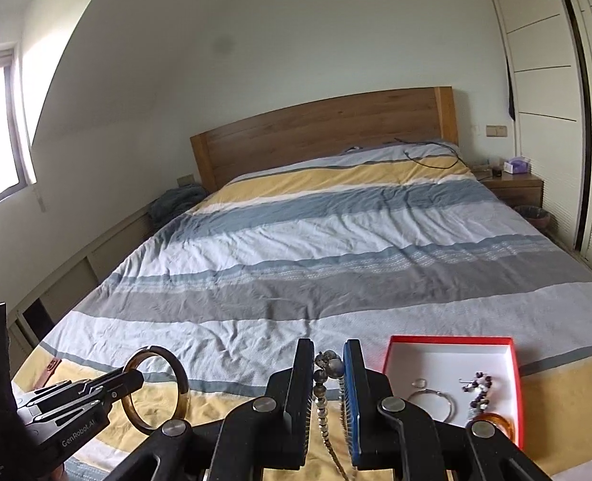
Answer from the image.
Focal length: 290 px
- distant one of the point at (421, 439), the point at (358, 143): The point at (358, 143).
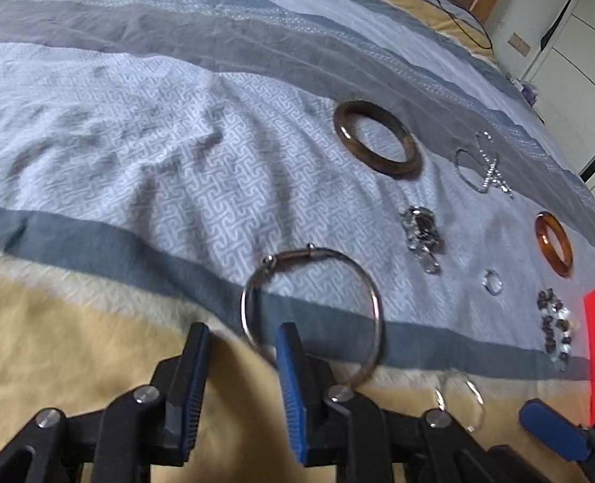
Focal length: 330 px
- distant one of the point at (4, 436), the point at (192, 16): The point at (192, 16).
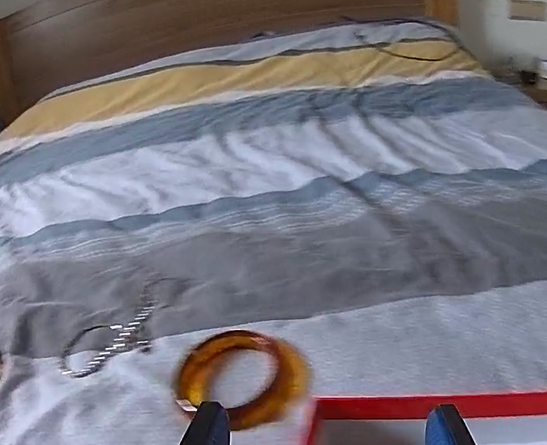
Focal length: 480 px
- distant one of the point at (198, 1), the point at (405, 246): The point at (198, 1).
